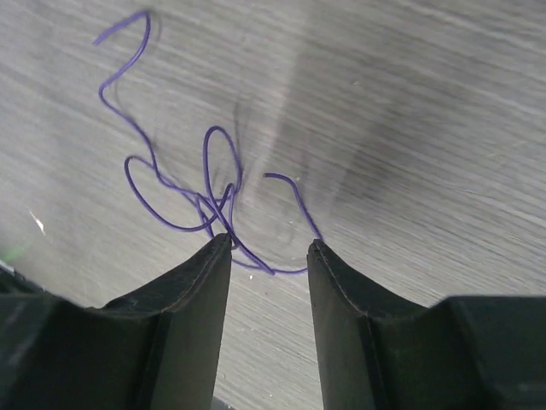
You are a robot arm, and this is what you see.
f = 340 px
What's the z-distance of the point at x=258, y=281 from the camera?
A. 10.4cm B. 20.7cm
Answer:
B. 20.7cm
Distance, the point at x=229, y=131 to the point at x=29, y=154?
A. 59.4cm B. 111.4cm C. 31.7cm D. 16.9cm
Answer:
D. 16.9cm
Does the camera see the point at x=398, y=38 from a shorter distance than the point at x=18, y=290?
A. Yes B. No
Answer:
A. Yes
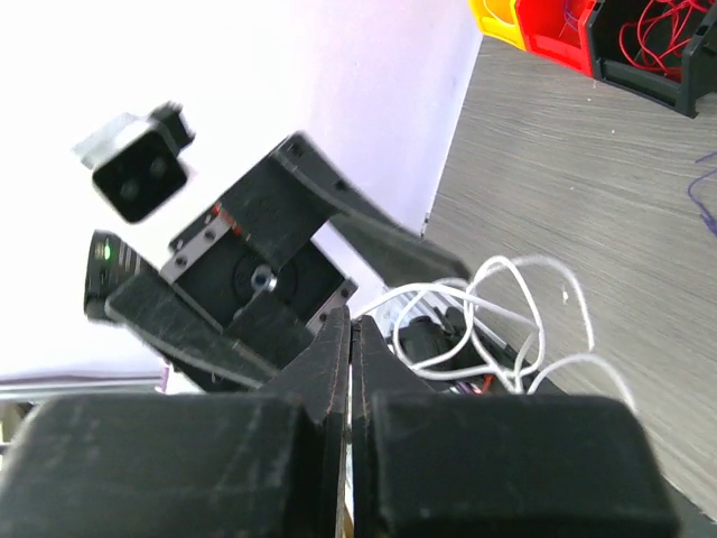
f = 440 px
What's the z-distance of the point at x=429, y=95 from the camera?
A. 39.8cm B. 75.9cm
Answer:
B. 75.9cm
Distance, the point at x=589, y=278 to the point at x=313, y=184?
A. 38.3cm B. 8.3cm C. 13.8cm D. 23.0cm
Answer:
A. 38.3cm
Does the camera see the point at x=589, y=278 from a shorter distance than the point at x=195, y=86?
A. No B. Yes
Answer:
B. Yes
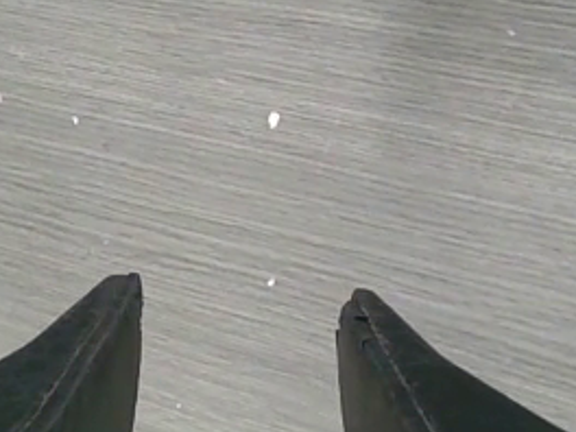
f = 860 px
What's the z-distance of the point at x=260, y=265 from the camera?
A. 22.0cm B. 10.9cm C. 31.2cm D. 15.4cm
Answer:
C. 31.2cm
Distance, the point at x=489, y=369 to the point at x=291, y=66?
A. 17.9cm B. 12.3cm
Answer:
B. 12.3cm
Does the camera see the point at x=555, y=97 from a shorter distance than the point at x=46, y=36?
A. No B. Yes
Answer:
B. Yes
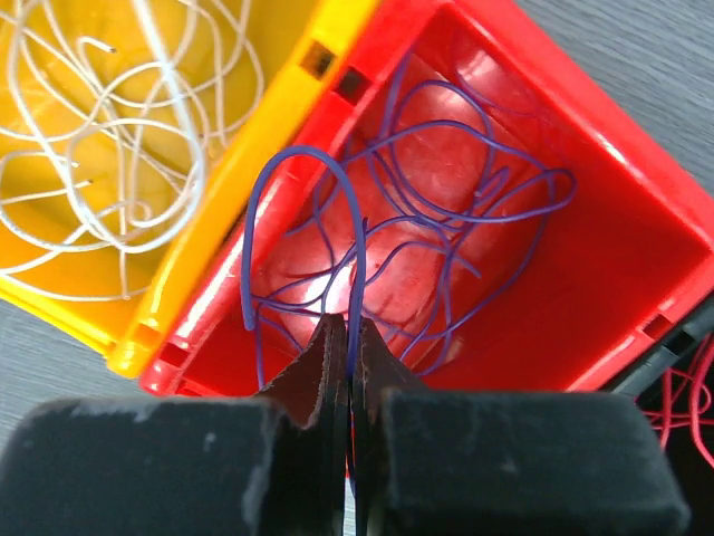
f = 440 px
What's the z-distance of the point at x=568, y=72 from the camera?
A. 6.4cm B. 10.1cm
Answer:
B. 10.1cm
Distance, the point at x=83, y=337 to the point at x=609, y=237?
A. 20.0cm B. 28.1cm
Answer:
A. 20.0cm
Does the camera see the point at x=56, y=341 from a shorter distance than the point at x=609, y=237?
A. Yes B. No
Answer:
B. No
